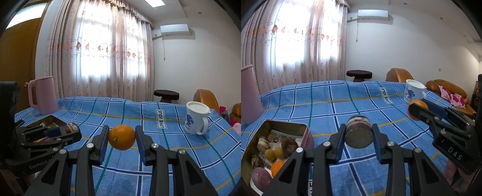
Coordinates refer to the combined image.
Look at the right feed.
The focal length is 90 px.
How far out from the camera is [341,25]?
5.293 feet

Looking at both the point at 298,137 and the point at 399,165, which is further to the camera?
the point at 298,137

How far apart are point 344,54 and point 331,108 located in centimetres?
223.7

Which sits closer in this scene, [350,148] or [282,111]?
[350,148]

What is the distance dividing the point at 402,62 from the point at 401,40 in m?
0.63

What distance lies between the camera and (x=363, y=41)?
2.06m

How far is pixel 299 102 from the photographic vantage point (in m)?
0.30

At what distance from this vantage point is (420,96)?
0.34m

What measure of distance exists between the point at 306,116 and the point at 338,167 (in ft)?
0.62

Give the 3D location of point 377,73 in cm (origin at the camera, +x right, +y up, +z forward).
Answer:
(49.6, 80.3, 237.2)

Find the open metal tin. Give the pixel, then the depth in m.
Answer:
(286, 126), 0.161 m

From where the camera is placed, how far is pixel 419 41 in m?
1.69

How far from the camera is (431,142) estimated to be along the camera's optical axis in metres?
0.17

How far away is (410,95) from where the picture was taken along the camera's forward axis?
1.190 ft

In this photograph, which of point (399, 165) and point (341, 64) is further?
point (341, 64)

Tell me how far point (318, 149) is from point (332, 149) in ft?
0.04

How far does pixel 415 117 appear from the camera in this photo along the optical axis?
11.6 cm

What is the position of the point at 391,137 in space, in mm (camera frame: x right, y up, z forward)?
(81, -84, 205)
